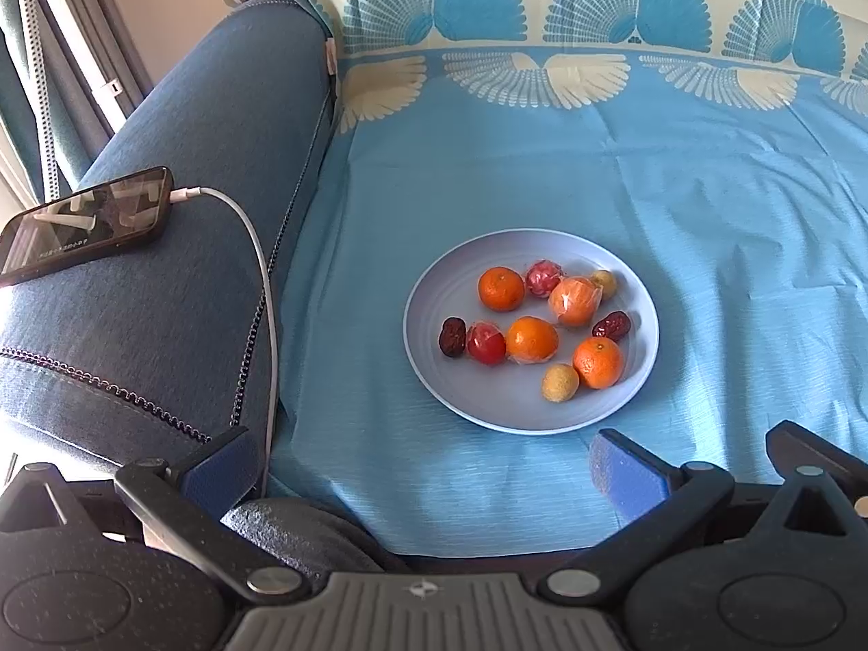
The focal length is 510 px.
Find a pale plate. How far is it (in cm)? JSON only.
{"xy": [501, 397], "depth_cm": 36.6}
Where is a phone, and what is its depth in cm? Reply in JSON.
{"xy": [109, 218], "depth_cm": 30.6}
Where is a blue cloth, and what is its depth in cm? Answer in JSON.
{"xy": [793, 239], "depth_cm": 42.5}
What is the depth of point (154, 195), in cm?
31.9
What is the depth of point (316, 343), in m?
0.404
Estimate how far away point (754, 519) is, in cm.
7.9
